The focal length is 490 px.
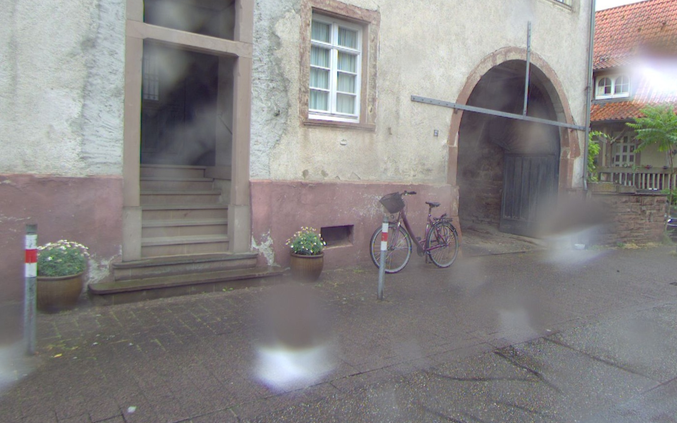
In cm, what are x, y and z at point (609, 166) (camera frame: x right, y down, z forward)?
(1048, -168, 1832)

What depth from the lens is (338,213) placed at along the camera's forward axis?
705 centimetres

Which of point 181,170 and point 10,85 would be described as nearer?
point 10,85

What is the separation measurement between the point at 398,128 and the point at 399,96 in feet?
1.53

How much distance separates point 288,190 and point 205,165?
167cm

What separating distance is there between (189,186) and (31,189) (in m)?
2.43

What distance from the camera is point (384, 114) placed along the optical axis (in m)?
7.49

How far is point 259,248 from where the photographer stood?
6.40m

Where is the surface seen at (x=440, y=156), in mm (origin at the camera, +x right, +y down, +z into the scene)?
(1762, -911, 8328)

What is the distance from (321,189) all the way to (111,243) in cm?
271

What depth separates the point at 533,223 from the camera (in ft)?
36.9

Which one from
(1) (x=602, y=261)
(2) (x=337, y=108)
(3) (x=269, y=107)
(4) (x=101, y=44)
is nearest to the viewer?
(4) (x=101, y=44)

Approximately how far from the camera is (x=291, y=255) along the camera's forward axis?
6.30 metres

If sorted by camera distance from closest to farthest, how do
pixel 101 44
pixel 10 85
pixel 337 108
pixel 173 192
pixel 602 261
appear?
1. pixel 10 85
2. pixel 101 44
3. pixel 173 192
4. pixel 337 108
5. pixel 602 261

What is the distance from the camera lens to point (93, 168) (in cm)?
525

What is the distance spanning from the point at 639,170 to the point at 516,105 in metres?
10.7

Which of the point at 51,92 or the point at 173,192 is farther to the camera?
the point at 173,192

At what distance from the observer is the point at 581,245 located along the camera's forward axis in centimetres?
1059

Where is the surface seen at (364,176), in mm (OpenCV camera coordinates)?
(396, -509, 7320)

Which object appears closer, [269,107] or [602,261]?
[269,107]

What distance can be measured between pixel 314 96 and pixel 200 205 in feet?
7.18

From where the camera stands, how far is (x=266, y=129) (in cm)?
632

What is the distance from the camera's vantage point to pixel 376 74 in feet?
24.0
